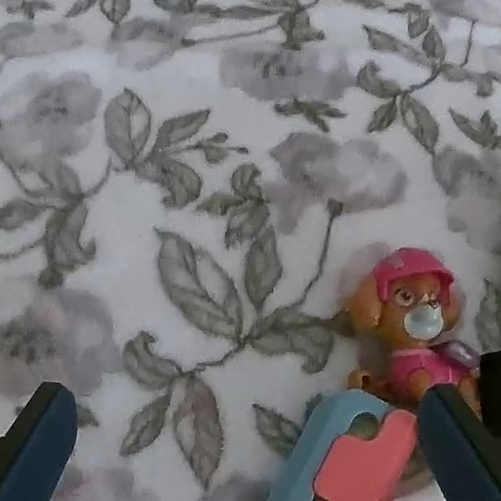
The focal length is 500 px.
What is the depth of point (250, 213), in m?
0.235
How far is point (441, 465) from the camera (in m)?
0.096
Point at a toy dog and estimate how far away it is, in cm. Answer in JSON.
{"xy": [406, 301], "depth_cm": 18.8}
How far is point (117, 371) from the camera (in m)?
0.202
